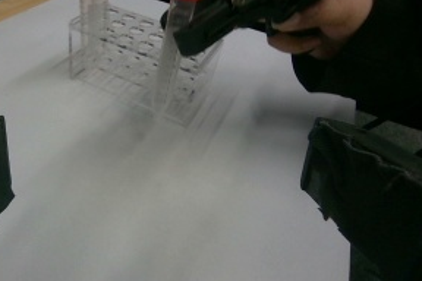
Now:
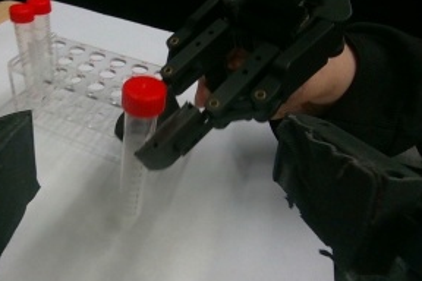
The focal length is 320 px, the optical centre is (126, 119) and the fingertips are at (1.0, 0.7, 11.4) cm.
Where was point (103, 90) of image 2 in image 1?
[151, 49]
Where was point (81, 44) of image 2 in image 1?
[132, 13]
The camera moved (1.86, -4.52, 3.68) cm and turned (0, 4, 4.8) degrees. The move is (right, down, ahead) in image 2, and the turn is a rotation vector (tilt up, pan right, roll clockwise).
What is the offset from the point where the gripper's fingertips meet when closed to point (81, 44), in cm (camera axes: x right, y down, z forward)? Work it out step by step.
Match in image 1: (132, 13)
Lens distortion: small
Corrected for the turn = (132, 13) rotated by (0, -4, -4.8) degrees = (101, 14)
Parallax in y = 14 - 44 = -30 px
Pixels from centre = 14 - 119 = -105 px
Depth = (focal length × move down - pixels from centre × move ahead) / parallax = (320 × (-4.52) - (-105) × 3.68) / (-30) = (-1446.4 - (-386.4)) / (-30) = -1060 / (-30) = 35.3 cm
Right of the camera = (x - centre x) × depth / focal length = (81 - 126) × 35.3 / 320 = -5.0 cm
Down from the camera = (y - centre y) × depth / focal length = (44 - 119) × 35.3 / 320 = -8.3 cm
From the fingertips = (right, down, depth) - fingertips = (-5.0, -8.3, 35.3) - (1.0, 0.7, 11.4) = (-6.0, -9.0, 23.9) cm
Would closing now pinch that exact spot? no
